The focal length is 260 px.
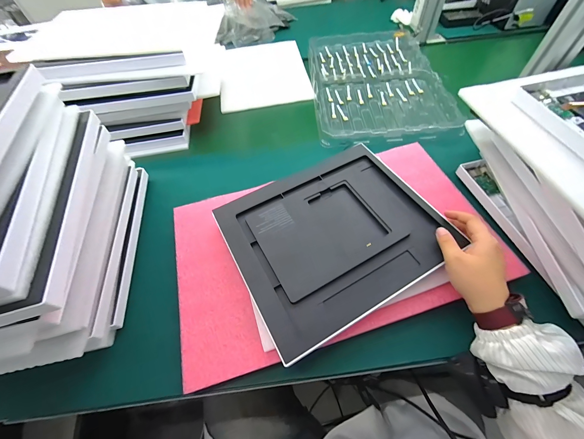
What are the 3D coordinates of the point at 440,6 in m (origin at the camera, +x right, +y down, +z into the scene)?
(0.414, -0.592, 0.714)

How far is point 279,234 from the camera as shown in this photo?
0.384m

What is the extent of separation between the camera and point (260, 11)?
85.5 centimetres

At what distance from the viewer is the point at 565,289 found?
32.1 centimetres

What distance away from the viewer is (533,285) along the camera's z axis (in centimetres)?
37.2

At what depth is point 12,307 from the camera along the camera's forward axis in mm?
220

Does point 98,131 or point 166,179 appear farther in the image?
point 166,179

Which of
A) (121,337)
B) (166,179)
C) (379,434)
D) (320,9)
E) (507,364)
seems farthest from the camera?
(320,9)

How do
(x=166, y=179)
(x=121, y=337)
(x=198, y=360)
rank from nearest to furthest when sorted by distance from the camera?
(x=198, y=360), (x=121, y=337), (x=166, y=179)

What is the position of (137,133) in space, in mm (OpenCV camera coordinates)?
(-305, -170, 506)

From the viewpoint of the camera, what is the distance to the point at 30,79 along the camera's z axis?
32.8cm

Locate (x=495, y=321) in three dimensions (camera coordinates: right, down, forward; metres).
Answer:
(0.234, 0.117, 0.295)

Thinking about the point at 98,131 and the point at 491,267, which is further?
the point at 98,131

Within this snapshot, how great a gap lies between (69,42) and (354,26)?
85.1cm

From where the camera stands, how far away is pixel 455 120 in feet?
1.777

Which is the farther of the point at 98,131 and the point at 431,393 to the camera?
the point at 431,393

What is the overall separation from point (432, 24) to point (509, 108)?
1.880 feet

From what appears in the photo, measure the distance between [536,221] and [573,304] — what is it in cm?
11.4

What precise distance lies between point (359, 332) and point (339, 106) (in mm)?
515

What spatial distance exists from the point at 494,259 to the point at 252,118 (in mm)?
618

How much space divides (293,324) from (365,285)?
0.372ft

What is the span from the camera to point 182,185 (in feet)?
2.038

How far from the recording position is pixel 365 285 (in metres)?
0.358
